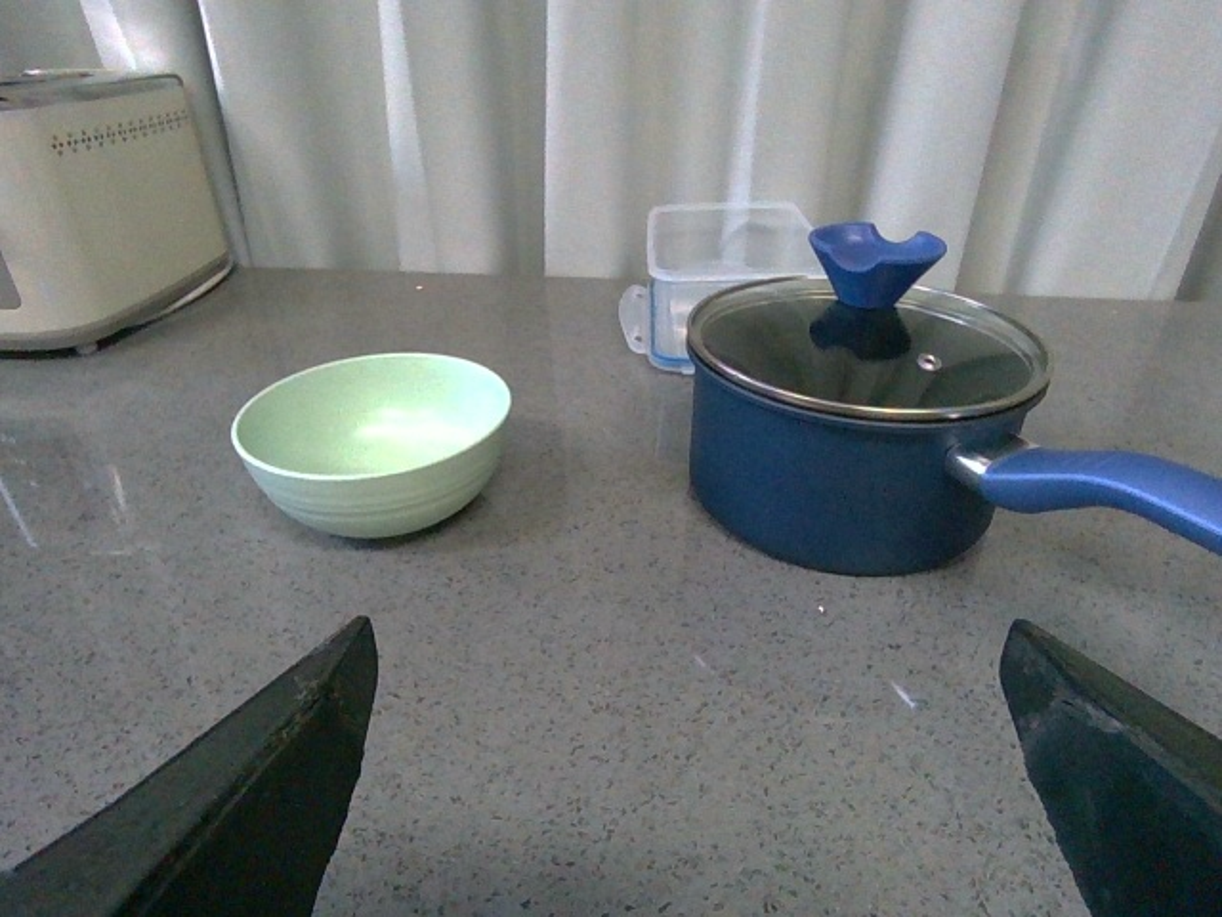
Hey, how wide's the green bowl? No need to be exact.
Probably around 12 centimeters.
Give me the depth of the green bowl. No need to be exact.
That's 43 centimeters.
